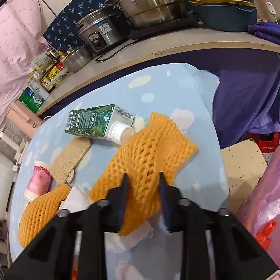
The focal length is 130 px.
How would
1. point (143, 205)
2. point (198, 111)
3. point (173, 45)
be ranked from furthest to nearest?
point (173, 45)
point (198, 111)
point (143, 205)

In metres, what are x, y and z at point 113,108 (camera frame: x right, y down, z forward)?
(-0.034, -0.039, 0.161)

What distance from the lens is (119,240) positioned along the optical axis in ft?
0.381

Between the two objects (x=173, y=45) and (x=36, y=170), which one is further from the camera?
(x=173, y=45)

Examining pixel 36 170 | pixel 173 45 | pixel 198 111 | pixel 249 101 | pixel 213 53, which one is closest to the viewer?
pixel 198 111

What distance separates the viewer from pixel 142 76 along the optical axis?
0.279 metres

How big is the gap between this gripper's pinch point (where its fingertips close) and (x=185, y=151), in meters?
0.052

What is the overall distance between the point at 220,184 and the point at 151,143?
0.272 feet

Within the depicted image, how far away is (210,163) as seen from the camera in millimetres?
129

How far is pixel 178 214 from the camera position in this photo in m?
0.069

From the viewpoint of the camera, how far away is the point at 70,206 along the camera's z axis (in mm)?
125

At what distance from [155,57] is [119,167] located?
0.287m

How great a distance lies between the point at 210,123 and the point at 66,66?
2.655ft

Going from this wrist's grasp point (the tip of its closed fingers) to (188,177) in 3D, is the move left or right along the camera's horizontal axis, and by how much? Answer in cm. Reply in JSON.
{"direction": "right", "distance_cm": 4.6}

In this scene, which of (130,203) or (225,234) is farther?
(130,203)

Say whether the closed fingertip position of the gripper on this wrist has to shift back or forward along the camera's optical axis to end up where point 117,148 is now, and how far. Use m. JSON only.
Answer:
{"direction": "forward", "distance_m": 0.064}

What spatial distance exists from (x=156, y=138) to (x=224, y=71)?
0.400m

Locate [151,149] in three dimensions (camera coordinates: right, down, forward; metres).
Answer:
(0.010, 0.009, 0.122)

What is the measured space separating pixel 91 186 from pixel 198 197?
0.462 ft

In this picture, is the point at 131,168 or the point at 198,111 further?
the point at 198,111

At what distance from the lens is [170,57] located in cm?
28.3

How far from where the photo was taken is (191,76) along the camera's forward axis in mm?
229

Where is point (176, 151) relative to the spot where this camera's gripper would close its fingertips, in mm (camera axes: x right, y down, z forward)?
(33, -30, 4)

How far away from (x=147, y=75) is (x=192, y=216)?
0.283 m

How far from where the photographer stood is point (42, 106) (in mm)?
677

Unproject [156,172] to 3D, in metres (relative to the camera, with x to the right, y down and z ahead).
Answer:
(0.014, 0.029, 0.113)

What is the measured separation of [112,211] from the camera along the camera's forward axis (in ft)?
0.239
